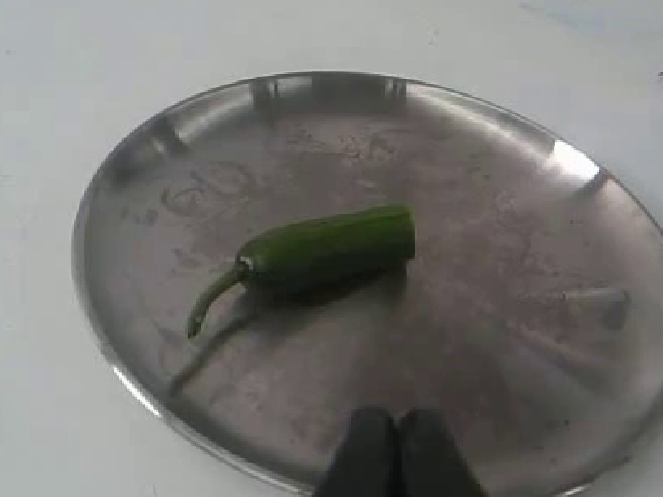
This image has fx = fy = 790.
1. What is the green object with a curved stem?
A cut green chili pepper
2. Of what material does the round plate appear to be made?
The plate appears to be made of metal, possibly stainless steel.
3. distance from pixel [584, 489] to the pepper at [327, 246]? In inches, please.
about 5.1 in
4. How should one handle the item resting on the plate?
Grip it gently around the middle.
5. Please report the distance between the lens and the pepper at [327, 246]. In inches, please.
about 12.4 in
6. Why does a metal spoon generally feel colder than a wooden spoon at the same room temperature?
Metal conducts heat away from the skin more quickly than wood does.
